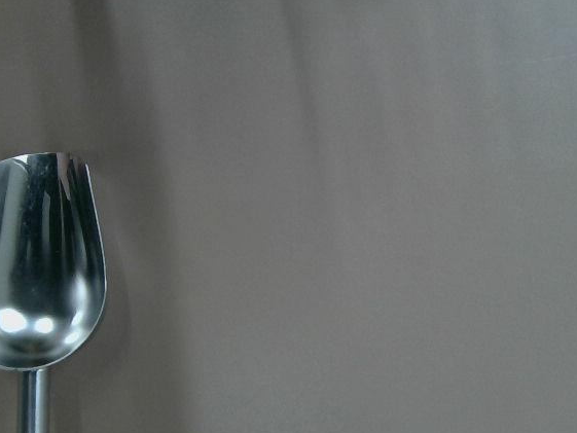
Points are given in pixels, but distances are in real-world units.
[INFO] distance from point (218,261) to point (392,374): 15.7 cm
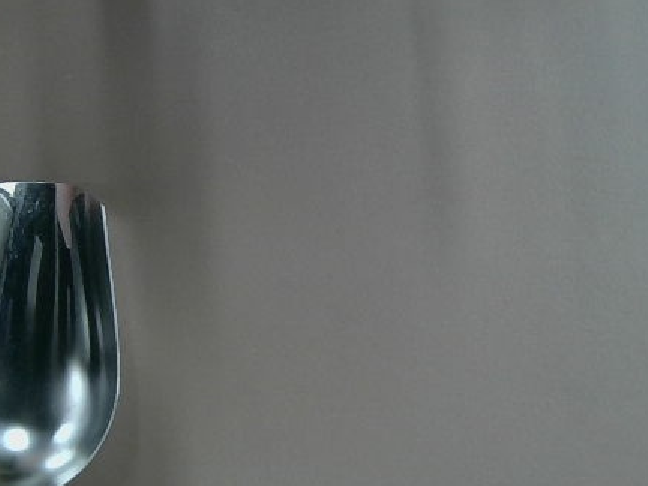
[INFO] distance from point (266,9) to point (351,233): 11.9 cm
